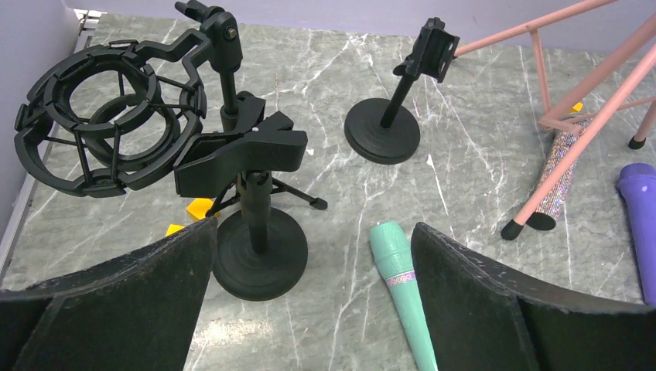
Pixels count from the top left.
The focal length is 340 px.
How big is the gap between the gripper tips and the mint green microphone?

24.0 centimeters

Is the black round-base stand seen at [381, 127] beyond where the jaws end up after a 12 centimeters advance along their pointing direction? Return a boolean.

true

How far is the black round-base stand seen at [381, 127] displaced sideways from the gripper fingers?

right: 8.2 centimeters

